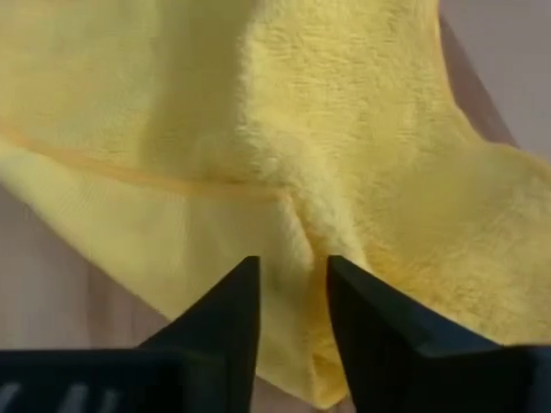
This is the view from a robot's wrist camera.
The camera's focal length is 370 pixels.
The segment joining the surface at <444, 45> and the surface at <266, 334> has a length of 15.5 cm.
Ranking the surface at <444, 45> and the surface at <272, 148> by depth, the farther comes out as the surface at <444, 45>.
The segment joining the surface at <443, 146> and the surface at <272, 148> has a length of 6.4 cm.
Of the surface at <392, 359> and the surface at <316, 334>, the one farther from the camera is the surface at <316, 334>.
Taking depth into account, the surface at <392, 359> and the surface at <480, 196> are 8.3 cm apart.
